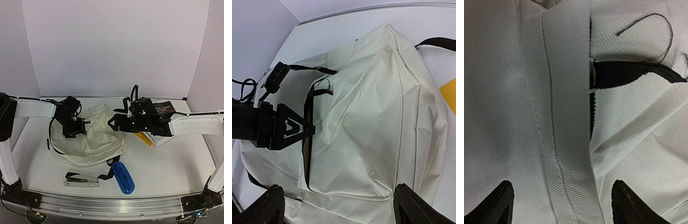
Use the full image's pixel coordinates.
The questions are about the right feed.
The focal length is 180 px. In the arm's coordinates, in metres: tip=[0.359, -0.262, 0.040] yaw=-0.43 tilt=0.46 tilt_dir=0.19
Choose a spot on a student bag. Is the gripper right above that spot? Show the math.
Student bag: pixel (481, 108)
Spot straight below the gripper: (555, 172)
Gap right in the picture: about -0.042 m
Gap up in the picture: about 0.046 m
Picture right, in the arm's axes = (cos(yaw), sin(yaw)) = (cos(-0.43), sin(-0.43)) = (0.909, -0.417)
Picture up, in the arm's axes = (-sin(yaw), cos(yaw)) = (0.417, 0.909)
Move = gap right * picture right + gap up * picture up = -0.042 * (0.909, -0.417) + 0.046 * (0.417, 0.909) = (-0.019, 0.059) m
Target = tip + move = (0.359, -0.262) + (-0.019, 0.059) = (0.340, -0.203) m
Distance to move = sqrt((-0.019)^2 + 0.059^2) = 0.062 m
Lined up (within 0.02 m)? 0.062 >= 0.02, so no
